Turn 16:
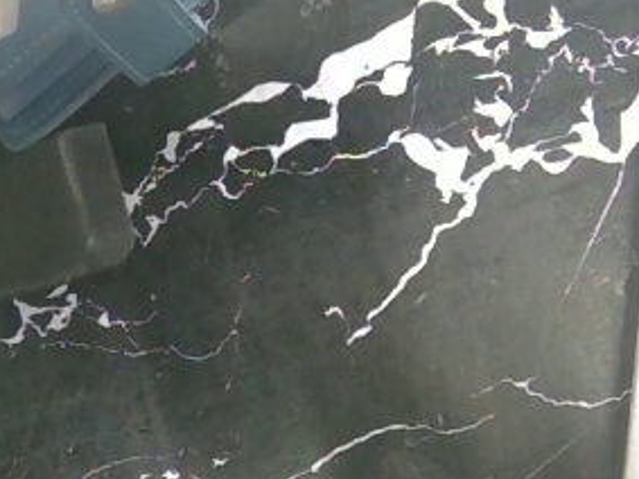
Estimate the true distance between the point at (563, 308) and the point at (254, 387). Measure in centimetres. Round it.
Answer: 7 centimeters
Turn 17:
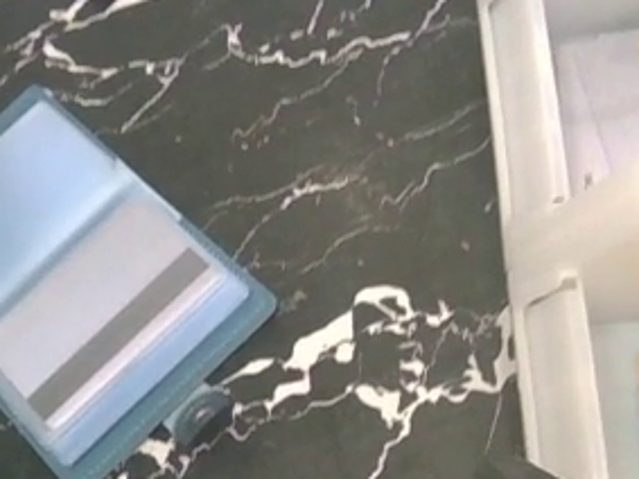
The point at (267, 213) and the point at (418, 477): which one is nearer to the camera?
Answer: the point at (418, 477)
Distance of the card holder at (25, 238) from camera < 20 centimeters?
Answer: no
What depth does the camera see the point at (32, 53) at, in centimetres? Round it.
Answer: 45 centimeters
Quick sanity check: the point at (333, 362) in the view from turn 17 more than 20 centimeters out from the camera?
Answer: yes
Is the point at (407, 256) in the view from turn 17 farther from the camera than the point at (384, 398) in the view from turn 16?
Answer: yes
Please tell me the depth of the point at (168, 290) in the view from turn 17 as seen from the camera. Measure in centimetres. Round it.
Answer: 37 centimeters
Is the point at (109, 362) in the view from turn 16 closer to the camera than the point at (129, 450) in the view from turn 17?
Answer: yes
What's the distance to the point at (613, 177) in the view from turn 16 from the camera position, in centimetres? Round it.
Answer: 23 centimeters
